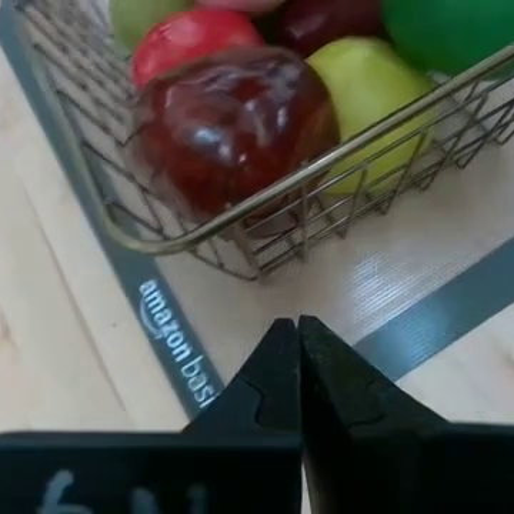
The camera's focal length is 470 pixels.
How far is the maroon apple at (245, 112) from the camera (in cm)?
17.0
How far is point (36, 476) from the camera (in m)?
0.03
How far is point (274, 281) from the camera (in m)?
0.25
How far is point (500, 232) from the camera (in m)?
0.24
